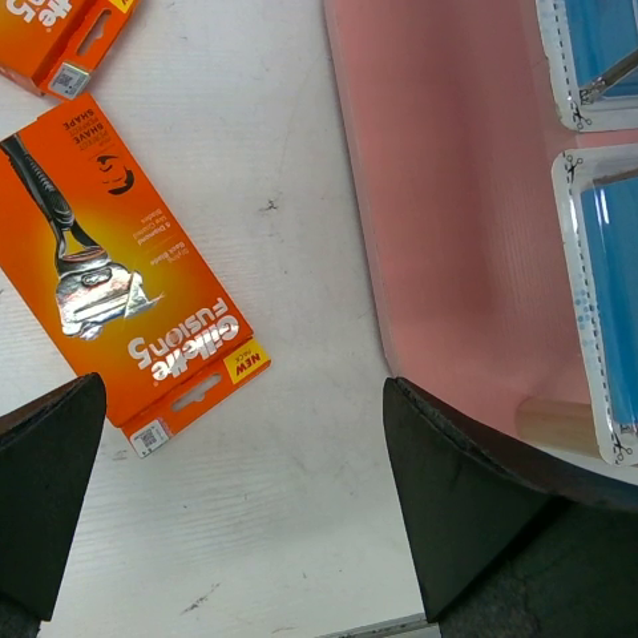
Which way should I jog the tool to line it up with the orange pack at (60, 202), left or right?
Left.
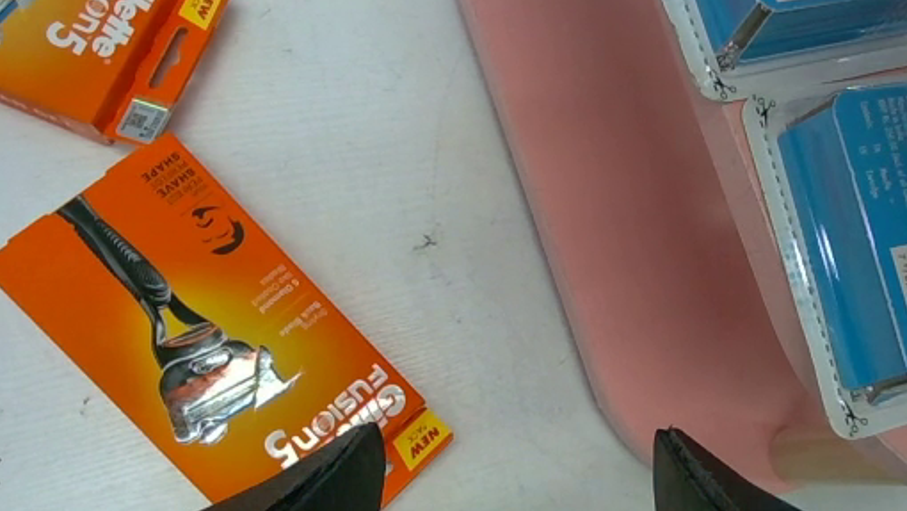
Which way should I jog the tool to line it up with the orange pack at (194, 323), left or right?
Left.
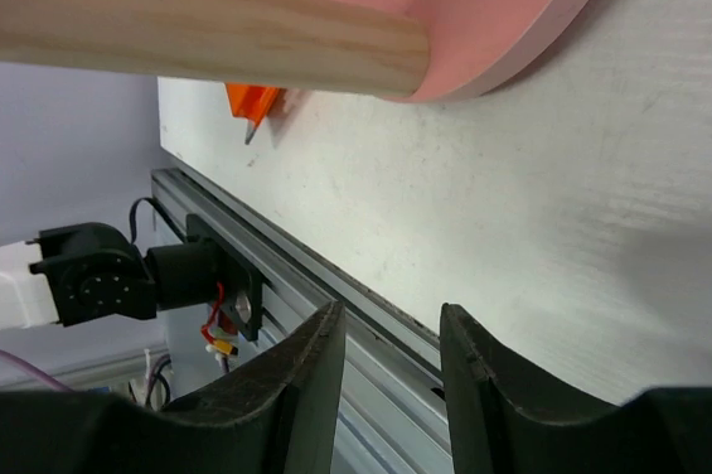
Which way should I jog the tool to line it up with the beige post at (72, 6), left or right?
Left.
